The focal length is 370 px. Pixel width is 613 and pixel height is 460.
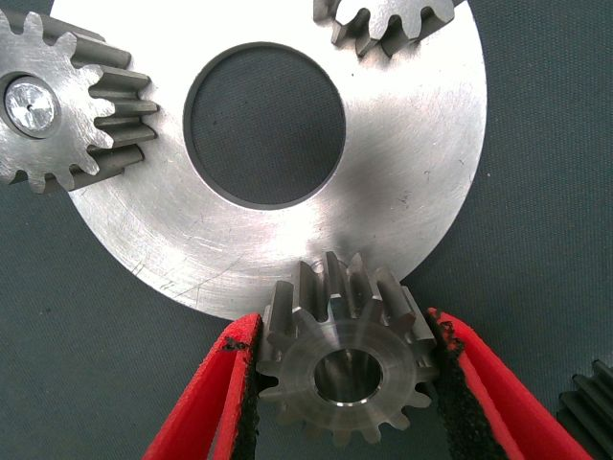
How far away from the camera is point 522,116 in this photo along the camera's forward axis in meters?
0.124

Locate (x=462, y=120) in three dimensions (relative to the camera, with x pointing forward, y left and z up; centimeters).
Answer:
(11.5, -4.7, 3.3)

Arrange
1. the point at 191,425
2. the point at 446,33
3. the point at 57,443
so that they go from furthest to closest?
the point at 57,443
the point at 446,33
the point at 191,425

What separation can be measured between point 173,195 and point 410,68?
8.5 centimetres

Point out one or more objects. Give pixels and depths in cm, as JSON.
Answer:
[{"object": "gear", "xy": [344, 369], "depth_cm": 8.5}]

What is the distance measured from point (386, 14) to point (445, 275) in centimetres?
9.5

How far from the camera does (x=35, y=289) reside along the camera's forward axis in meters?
0.140

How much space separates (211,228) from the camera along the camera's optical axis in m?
0.125

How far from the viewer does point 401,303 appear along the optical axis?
0.082m

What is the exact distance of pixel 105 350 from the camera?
0.148 m

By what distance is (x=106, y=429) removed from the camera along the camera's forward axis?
6.31 inches

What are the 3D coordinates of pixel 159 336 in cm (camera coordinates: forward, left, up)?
(14.6, 6.1, -4.5)

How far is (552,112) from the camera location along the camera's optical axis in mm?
124

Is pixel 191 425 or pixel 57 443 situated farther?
pixel 57 443

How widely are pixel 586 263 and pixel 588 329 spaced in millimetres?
30

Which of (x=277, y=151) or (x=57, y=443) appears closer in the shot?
(x=277, y=151)

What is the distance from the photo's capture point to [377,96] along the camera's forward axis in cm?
11.3
